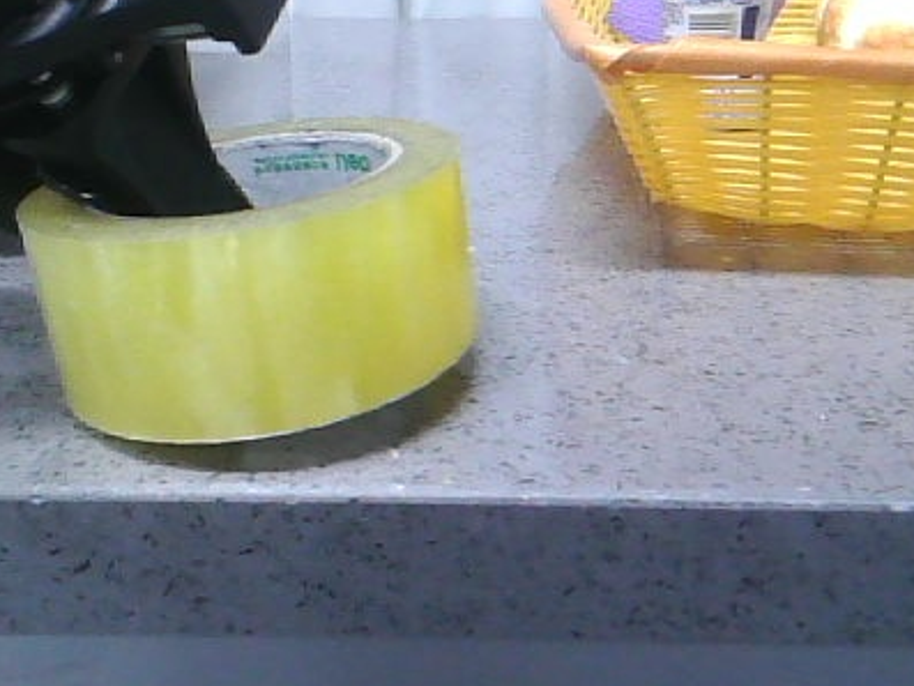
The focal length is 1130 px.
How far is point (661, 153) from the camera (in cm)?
36.1
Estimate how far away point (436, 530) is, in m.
0.254
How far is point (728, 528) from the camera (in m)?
0.252
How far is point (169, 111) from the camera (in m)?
0.296
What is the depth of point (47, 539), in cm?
25.7
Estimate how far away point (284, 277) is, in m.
0.244
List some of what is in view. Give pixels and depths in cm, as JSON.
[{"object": "white bread roll", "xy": [899, 3], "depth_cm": 58.1}, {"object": "yellow plastic woven basket", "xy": [802, 132], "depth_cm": 34.7}]
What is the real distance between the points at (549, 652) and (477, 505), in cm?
6.2
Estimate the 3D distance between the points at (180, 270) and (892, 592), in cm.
17.5
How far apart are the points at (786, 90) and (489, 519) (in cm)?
17.0
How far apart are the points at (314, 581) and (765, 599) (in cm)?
10.3
